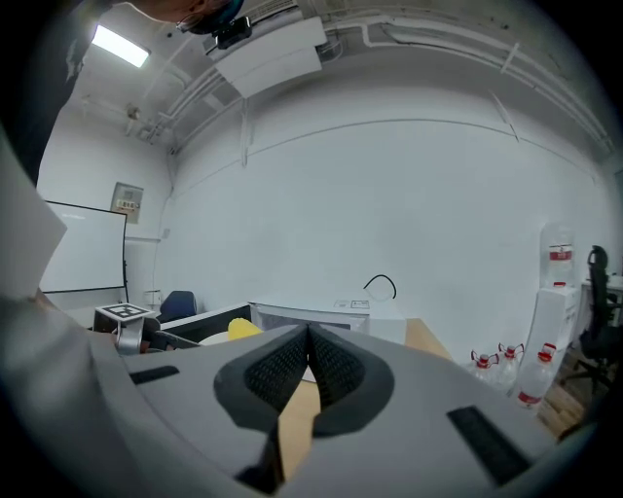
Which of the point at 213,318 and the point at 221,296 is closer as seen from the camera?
the point at 213,318

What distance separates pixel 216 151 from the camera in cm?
128.7

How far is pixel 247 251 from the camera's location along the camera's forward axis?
1058 millimetres

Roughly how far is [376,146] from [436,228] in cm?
62.2

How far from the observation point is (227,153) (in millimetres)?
1215

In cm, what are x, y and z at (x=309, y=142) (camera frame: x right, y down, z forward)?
(-2.3, -78.4, 93.3)

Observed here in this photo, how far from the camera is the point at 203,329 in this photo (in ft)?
0.861

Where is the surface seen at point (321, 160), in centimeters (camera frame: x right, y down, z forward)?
(6.4, -60.5, 89.8)

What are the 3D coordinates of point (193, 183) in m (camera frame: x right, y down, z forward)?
(-1.434, -0.804, 1.399)

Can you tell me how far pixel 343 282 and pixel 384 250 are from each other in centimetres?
29.3

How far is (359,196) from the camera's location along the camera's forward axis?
81.5cm

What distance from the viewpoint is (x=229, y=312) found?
32.5 cm

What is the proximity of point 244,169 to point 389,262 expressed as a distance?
4.309 feet

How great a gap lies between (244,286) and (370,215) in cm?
101.5

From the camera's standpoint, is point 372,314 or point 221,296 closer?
point 372,314

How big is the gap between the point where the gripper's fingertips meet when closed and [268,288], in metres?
0.959

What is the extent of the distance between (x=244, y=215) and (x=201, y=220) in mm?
645

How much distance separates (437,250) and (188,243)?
218.6 cm

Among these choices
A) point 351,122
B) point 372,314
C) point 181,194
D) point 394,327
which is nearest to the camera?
point 394,327

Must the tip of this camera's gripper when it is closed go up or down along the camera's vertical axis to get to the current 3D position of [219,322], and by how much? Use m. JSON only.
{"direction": "down", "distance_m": 0.122}

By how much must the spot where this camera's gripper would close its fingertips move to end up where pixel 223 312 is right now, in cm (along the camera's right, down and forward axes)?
(-21.0, 10.1, 20.5)

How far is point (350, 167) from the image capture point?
2.738 feet

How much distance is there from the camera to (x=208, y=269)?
1216mm

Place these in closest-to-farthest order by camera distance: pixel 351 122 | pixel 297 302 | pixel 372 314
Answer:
pixel 372 314
pixel 297 302
pixel 351 122

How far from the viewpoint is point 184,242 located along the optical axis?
139.2 cm

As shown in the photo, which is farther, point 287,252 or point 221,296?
point 221,296

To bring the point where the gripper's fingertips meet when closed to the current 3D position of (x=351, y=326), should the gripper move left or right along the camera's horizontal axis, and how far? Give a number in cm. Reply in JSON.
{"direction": "right", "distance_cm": 9.6}
